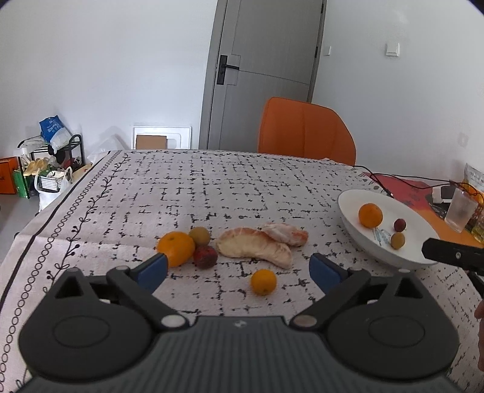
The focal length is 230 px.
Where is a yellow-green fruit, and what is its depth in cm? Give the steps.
Pixel: (200, 235)
Opposite edges: (194, 227), (207, 244)
Span in the image = √((207 − 194)² + (244 − 227)²) = 21 px
True span ≈ 2.4 cm
Depth = focal length × true span ÷ span in the image = 230 × 2.4 ÷ 21 = 26.3 cm
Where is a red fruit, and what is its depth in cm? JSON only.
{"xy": [399, 224], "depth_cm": 31.7}
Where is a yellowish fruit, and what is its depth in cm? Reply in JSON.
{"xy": [397, 240], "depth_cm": 27.6}
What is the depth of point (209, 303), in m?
0.187
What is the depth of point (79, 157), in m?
1.486
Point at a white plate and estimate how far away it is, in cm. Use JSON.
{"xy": [351, 209], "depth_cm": 33.8}
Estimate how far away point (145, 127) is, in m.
1.548
